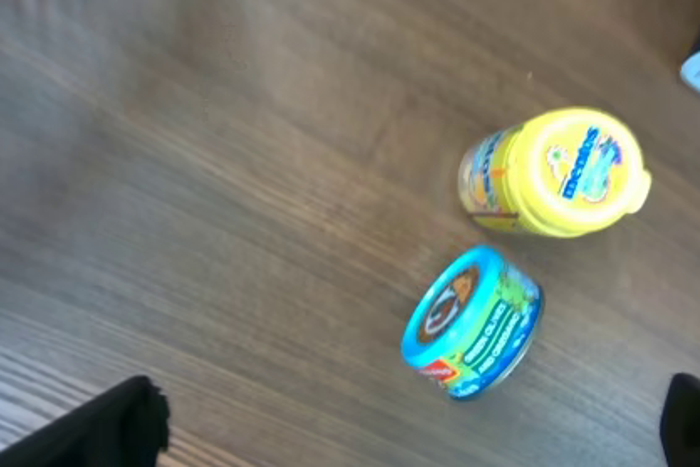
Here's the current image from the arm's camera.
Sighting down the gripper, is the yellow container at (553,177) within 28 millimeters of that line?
no
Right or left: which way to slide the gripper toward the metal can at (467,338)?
Right, judging by the image.
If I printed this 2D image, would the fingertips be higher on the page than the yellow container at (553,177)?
No.
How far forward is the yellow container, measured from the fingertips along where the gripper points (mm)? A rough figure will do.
145 millimeters in the pointing direction.
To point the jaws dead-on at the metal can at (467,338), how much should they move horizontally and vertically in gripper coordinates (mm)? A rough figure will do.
It's 25 millimeters right and 89 millimeters down in the gripper's frame.
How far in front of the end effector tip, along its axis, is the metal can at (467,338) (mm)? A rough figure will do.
128 millimeters more.
